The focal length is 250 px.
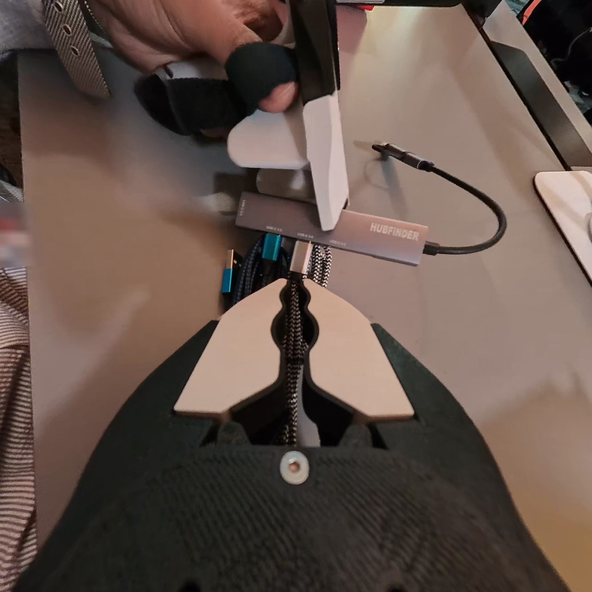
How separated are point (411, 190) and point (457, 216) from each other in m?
0.055

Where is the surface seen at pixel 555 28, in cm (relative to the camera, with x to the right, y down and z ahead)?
(128.1, -132.2, 122.6)

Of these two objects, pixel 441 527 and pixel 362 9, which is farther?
pixel 362 9

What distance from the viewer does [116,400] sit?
118mm

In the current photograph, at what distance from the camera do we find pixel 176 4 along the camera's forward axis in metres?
0.114

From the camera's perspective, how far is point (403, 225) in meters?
0.132

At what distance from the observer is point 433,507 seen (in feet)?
0.149

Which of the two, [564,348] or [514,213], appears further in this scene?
[514,213]

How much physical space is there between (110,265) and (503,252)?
32.8 cm

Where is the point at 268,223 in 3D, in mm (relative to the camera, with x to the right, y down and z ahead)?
(-16, -41, 141)

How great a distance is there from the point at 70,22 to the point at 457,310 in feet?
0.978

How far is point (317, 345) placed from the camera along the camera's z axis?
0.086 m

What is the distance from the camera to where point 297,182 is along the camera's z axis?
0.158 meters

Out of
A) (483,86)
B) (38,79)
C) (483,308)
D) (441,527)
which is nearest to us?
(441,527)

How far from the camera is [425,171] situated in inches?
9.80

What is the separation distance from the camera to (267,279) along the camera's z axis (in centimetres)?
14.7

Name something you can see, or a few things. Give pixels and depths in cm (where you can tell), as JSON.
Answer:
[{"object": "pale table", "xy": [448, 336], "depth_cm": 19.3}, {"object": "blue-plug cable", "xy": [271, 246]}, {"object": "pale flat board", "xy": [564, 205], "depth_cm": 30.8}, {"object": "black-and-white braided cable", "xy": [293, 352]}, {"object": "slim grey USB hub", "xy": [378, 235], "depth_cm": 13.3}]

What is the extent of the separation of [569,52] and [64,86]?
1993 millimetres
